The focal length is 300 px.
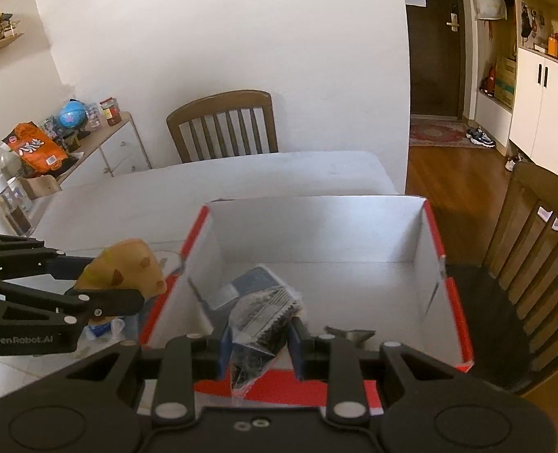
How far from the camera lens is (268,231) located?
39.9 centimetres

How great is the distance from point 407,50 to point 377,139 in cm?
45.4

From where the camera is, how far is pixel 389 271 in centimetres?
38.8

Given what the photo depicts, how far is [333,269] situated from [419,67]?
9.150 feet

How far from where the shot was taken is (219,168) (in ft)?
2.28

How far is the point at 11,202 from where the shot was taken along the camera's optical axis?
0.59 metres

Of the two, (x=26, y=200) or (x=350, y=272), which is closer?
(x=350, y=272)

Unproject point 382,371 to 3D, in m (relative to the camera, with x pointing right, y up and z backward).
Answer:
(0.032, -0.043, -0.081)

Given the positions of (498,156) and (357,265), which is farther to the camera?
(498,156)

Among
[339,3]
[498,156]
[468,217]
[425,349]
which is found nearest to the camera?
[425,349]

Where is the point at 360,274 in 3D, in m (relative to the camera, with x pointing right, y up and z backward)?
(0.109, -0.063, -0.393)

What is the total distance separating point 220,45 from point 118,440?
1331mm

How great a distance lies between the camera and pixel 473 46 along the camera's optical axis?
1.99 m

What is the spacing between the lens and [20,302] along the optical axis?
113 millimetres

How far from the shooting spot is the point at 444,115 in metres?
2.63

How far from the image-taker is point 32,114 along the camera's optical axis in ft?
3.20

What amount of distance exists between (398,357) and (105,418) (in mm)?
77

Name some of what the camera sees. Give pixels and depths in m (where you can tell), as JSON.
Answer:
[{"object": "red box", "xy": [446, 292], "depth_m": 0.240}, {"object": "clear snack packet", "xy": [258, 324]}]
